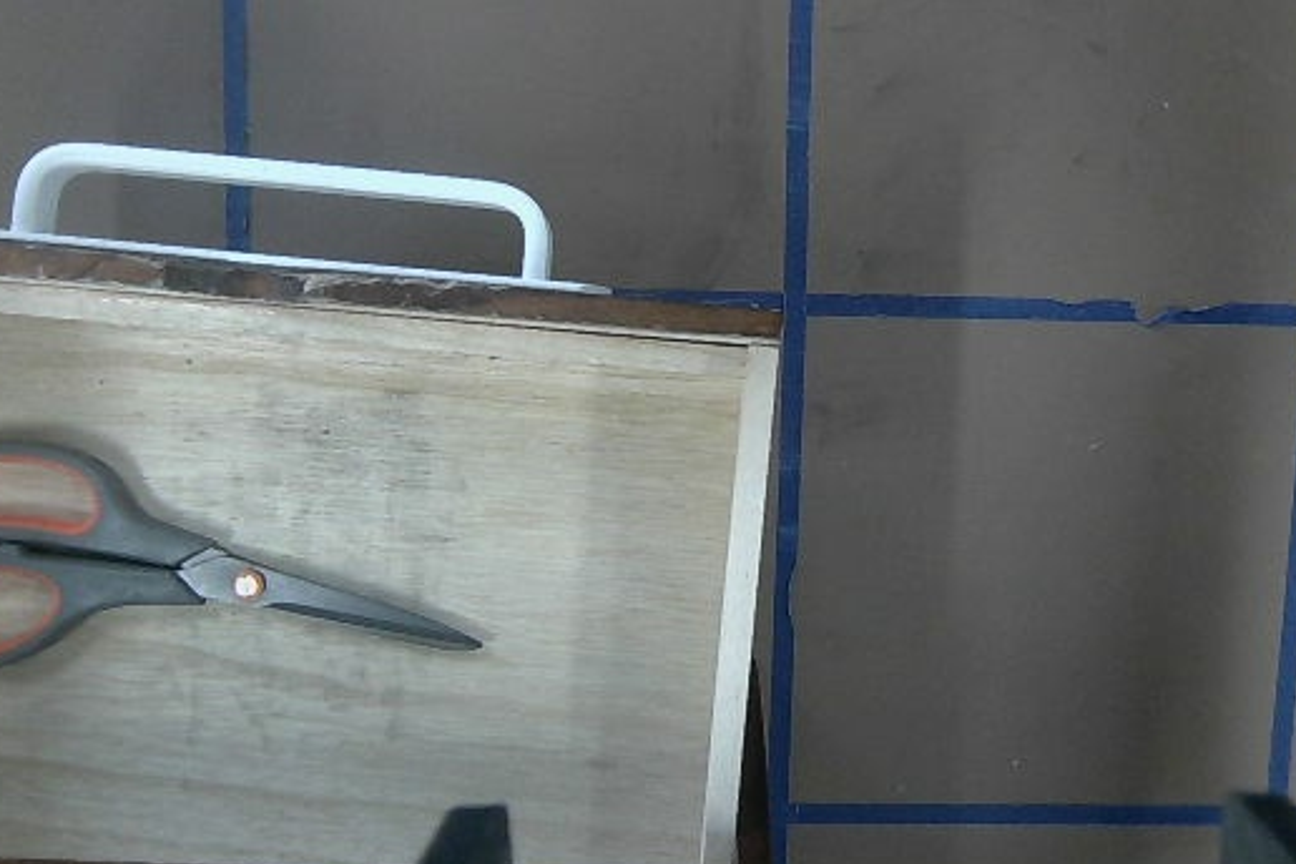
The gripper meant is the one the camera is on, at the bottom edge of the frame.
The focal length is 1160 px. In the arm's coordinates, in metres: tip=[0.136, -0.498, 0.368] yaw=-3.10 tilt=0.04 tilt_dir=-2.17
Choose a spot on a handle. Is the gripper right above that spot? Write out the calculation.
Handle: pixel (26, 493)
Where the gripper would land: (782, 472)
Gap right in the picture ≈ -0.257 m
Gap up in the picture ≈ 0.016 m
Picture right, in the arm's axes = (cos(yaw), sin(yaw)) = (cos(-3.10), sin(-3.10)) = (-0.999, -0.042)
Picture up, in the arm's axes = (-sin(yaw), cos(yaw)) = (0.042, -0.999)
Move = gap right × picture right + gap up × picture up = -0.257 × (-0.999, -0.042) + 0.016 × (0.042, -0.999) = (0.257, -0.005) m
New position = tip + move = (0.136, -0.498) + (0.257, -0.005) = (0.393, -0.503) m
Distance to move = √(0.257² + (-0.005)²) = 0.257 m
Lined up (within 0.02 m)? 0.257 ≥ 0.02, so no
